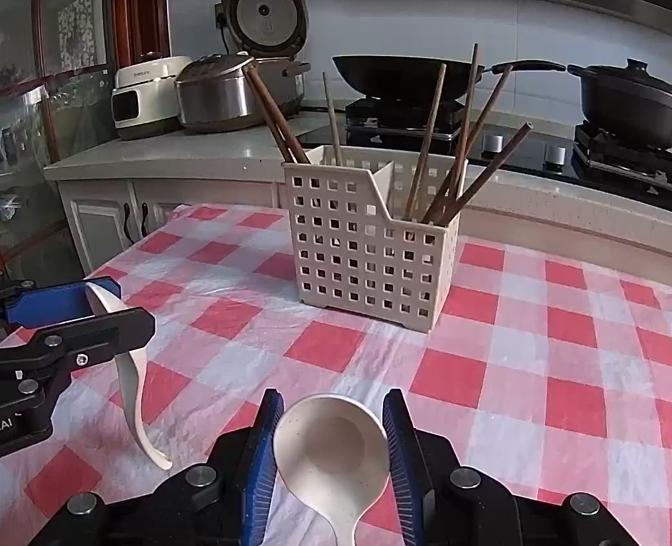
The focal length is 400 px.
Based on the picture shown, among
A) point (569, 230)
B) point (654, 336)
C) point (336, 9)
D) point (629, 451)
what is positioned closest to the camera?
point (629, 451)

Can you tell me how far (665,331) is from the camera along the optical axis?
13.42 inches

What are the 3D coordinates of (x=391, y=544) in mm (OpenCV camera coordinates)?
(33, 156, 190)

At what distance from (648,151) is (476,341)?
0.553 metres

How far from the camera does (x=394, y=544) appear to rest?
19.0 centimetres

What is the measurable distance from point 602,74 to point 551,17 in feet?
1.269

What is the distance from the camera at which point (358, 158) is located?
391mm

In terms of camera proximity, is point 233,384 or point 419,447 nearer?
point 419,447

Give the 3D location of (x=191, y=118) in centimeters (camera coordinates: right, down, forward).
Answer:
(-34.5, -37.9, 86.9)

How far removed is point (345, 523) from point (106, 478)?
21.6 centimetres

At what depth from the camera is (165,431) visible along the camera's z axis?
266 mm

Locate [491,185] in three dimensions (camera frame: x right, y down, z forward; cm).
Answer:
(19.8, -11.5, 47.6)

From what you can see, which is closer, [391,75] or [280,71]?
[391,75]

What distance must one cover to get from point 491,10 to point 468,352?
0.936m

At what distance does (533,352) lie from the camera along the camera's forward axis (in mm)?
330

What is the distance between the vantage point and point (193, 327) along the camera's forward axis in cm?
38.0

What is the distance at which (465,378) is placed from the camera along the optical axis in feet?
1.013

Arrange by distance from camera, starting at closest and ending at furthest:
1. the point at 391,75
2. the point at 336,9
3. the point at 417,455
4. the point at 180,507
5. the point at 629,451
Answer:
1. the point at 180,507
2. the point at 417,455
3. the point at 629,451
4. the point at 391,75
5. the point at 336,9

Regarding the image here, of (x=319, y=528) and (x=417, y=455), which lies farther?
(x=319, y=528)

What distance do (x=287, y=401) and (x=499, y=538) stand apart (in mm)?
252

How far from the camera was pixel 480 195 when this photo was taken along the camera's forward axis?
491mm

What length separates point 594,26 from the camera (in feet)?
2.323

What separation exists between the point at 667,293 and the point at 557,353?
0.268m
